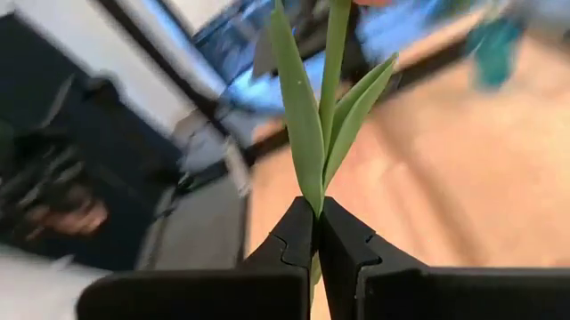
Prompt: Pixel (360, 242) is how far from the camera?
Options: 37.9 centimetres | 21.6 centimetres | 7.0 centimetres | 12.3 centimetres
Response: 7.0 centimetres

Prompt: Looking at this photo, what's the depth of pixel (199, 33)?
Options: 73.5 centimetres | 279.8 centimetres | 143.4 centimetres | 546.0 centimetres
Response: 279.8 centimetres

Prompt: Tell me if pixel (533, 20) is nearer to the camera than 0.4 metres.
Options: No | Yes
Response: No

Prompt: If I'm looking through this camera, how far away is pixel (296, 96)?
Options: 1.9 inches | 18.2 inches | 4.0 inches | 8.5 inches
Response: 4.0 inches

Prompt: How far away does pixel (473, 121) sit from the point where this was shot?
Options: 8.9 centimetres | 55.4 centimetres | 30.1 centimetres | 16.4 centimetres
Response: 55.4 centimetres

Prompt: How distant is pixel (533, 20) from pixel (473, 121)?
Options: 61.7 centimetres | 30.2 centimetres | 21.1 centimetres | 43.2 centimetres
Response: 30.2 centimetres

